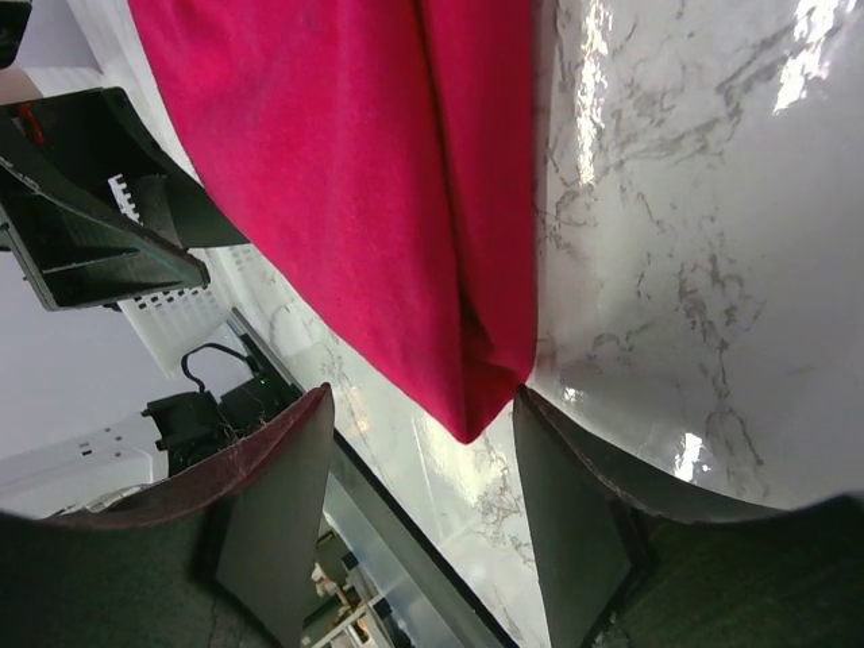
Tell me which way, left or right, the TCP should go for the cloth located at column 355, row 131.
left

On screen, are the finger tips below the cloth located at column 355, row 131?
yes

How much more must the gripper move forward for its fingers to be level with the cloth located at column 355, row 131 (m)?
0.021

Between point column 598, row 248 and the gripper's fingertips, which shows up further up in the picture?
point column 598, row 248

